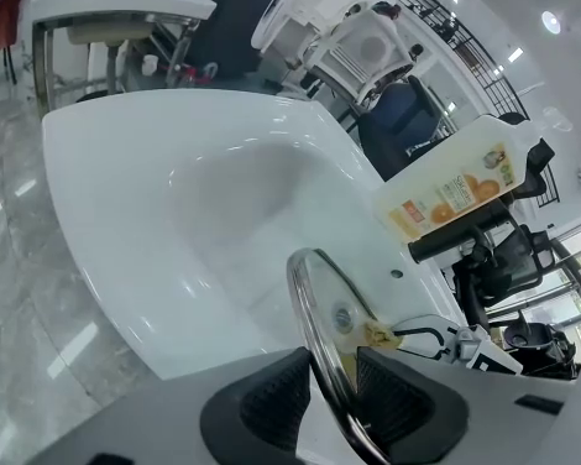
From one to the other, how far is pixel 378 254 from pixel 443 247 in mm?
117

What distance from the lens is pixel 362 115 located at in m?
0.680

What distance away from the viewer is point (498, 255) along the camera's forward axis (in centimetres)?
81.7

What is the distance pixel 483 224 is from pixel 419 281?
143 millimetres

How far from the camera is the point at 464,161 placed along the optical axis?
161 millimetres

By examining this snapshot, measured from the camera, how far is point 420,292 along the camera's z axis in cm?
26.2

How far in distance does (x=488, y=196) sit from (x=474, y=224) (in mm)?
56

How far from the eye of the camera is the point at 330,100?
4.739 ft

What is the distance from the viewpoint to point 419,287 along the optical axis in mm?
263

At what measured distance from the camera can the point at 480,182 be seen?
6.23 inches

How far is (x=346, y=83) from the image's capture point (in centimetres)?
107.7

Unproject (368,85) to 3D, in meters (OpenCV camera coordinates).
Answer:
(0.504, -1.083, 1.112)

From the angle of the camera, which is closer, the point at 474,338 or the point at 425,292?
the point at 474,338

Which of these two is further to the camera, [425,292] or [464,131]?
[425,292]

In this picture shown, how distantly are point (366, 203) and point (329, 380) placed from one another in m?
0.253

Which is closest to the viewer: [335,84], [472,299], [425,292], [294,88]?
[425,292]

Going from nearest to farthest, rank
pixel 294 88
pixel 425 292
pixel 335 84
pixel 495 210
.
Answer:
1. pixel 495 210
2. pixel 425 292
3. pixel 335 84
4. pixel 294 88

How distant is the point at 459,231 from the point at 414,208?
9.6cm

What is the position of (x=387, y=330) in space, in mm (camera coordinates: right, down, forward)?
(142, 148, 231)

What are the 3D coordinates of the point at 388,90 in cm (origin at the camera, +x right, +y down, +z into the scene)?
(53.4, -87.5, 89.5)

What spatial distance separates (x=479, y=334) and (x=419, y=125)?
0.970 metres

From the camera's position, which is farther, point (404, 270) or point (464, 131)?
point (404, 270)

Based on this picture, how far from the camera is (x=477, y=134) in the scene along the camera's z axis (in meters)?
0.144
